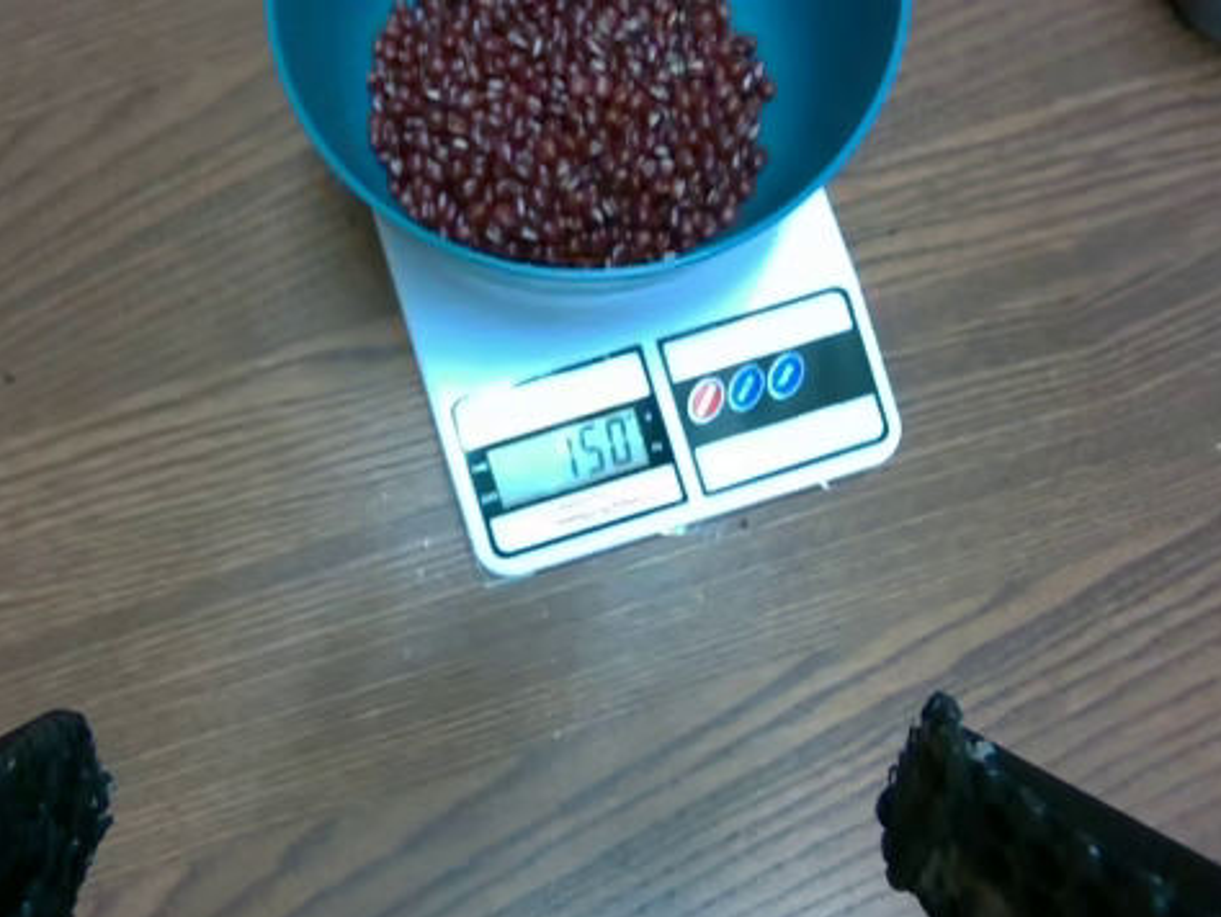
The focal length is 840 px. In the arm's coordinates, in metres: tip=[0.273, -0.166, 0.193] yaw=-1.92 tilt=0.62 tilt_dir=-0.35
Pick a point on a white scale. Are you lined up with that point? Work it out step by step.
White scale: at (650, 403)
Where the gripper would land if lowered vertically: (509, 654)
Offset right in the picture ≈ 0.047 m
Offset up in the picture ≈ 0.084 m
Picture right, in the arm's axes = (cos(yaw), sin(yaw)) = (cos(-1.92), sin(-1.92)) = (-0.342, -0.940)
Picture up, in the arm's axes = (-sin(yaw), cos(yaw)) = (0.940, -0.342)
Move = offset right * picture right + offset up * picture up = 0.047 * (-0.342, -0.940) + 0.084 * (0.940, -0.342) = (0.063, -0.073) m
Target = tip + move = (0.273, -0.166) + (0.063, -0.073) = (0.336, -0.239) m
Distance to move = sqrt(0.063^2 + (-0.073)^2) = 0.096 m
Lined up (within 0.02 m)? 0.096 >= 0.02, so no
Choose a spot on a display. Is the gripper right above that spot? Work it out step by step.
Display: at (575, 454)
Where the gripper would land if lowered vertically: (509, 654)
Offset right in the picture ≈ 0.022 m
Offset up in the picture ≈ 0.068 m
Picture right, in the arm's axes = (cos(yaw), sin(yaw)) = (cos(-1.92), sin(-1.92)) = (-0.342, -0.940)
Picture up, in the arm's axes = (-sin(yaw), cos(yaw)) = (0.940, -0.342)
Move = offset right * picture right + offset up * picture up = 0.022 * (-0.342, -0.940) + 0.068 * (0.940, -0.342) = (0.056, -0.044) m
Target = tip + move = (0.273, -0.166) + (0.056, -0.044) = (0.329, -0.210) m
Distance to move = sqrt(0.056^2 + (-0.044)^2) = 0.071 m
Lined up (within 0.02 m)? 0.071 >= 0.02, so no
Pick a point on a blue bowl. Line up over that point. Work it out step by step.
Blue bowl: at (828, 39)
Where the gripper would land if lowered vertically: (509, 654)
Offset right in the picture ≈ 0.091 m
Offset up in the picture ≈ 0.178 m
Picture right, in the arm's axes = (cos(yaw), sin(yaw)) = (cos(-1.92), sin(-1.92)) = (-0.342, -0.940)
Picture up, in the arm's axes = (-sin(yaw), cos(yaw)) = (0.940, -0.342)
Move = offset right * picture right + offset up * picture up = 0.091 * (-0.342, -0.940) + 0.178 * (0.940, -0.342) = (0.136, -0.146) m
Target = tip + move = (0.273, -0.166) + (0.136, -0.146) = (0.409, -0.312) m
Distance to move = sqrt(0.136^2 + (-0.146)^2) = 0.200 m
Lined up before the move (within 0.02 m)? 0.200 >= 0.02, so no
